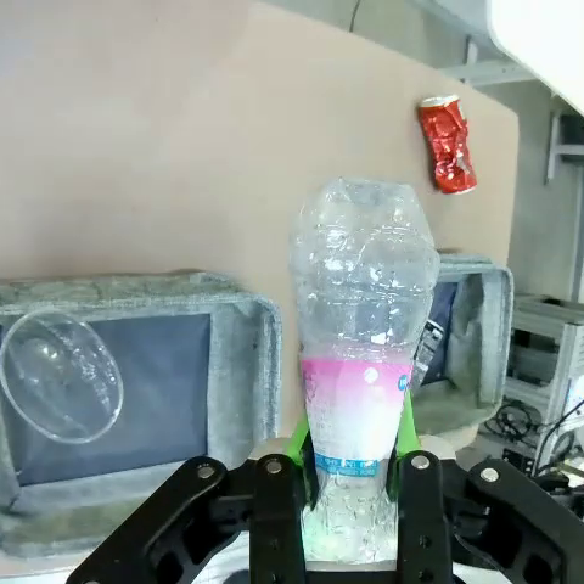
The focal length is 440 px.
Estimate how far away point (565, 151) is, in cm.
251.8
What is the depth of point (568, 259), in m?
2.93
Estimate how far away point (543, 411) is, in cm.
150.5
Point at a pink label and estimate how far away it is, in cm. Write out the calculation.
Position in the image: (354, 398)
Edges: (307, 408), (399, 412)
Apparent span = sqrt((399 - 307)^2 + (412 - 408)^2) = 92 px
Real span: about 2.5 cm
Distance from the camera = focal length * real span / apparent span = 440 * 2.5 / 92 = 12.0 cm
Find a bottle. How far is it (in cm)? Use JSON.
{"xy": [365, 260], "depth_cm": 11.1}
